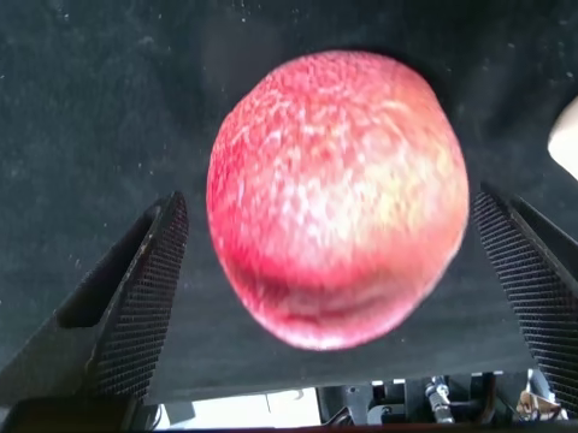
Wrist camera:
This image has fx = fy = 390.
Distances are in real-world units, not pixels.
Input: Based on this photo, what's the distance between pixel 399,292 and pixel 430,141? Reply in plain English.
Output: Between pixel 399,292 and pixel 430,141, the distance is 3.2 centimeters.
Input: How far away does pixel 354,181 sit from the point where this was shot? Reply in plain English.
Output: Judging by eye, pixel 354,181 is 7.2 centimeters from the camera.
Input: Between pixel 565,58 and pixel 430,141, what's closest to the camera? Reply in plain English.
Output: Comparing pixel 565,58 and pixel 430,141, the smaller distance from the camera belongs to pixel 430,141.
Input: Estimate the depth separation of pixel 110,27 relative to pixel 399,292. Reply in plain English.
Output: Pixel 110,27 is more remote from the camera than pixel 399,292 by 2.0 centimeters.
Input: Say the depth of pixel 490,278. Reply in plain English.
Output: Seen from the camera, pixel 490,278 lies at a depth of 20.4 centimeters.
